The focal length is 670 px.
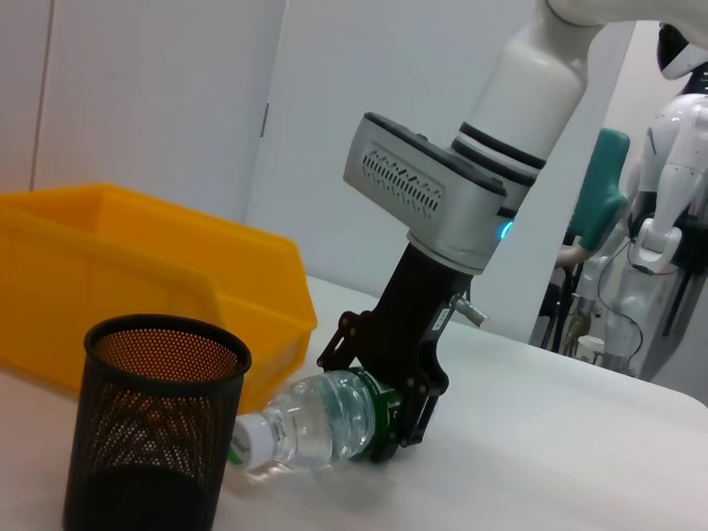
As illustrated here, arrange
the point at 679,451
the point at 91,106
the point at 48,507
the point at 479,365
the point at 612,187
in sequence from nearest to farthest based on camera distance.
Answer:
the point at 48,507 → the point at 91,106 → the point at 679,451 → the point at 479,365 → the point at 612,187

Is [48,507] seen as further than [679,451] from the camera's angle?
No

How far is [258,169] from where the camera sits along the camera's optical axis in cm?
87.2

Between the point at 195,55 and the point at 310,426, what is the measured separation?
40.5 centimetres

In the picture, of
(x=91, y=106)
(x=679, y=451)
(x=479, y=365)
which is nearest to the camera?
(x=91, y=106)

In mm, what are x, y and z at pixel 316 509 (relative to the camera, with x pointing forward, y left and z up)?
(410, 18, -146)

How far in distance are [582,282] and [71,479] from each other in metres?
2.089

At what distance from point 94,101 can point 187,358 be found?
0.266 meters

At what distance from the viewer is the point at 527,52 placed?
16.09 inches

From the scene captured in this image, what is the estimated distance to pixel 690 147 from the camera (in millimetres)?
1765

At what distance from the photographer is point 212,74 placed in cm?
70.2

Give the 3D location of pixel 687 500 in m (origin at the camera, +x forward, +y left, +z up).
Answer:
(0.527, -0.264, -0.181)

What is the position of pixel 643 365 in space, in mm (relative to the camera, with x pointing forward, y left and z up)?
(1981, -865, -285)

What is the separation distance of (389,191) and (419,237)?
0.035 meters

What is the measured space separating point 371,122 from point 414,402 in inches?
7.35

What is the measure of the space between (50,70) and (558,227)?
56.8 cm

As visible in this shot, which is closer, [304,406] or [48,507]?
[48,507]

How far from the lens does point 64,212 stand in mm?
530

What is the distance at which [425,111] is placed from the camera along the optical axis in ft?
2.632

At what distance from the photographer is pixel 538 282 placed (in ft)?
2.693

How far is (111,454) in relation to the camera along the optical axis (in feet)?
1.057

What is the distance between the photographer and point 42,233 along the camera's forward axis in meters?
0.441
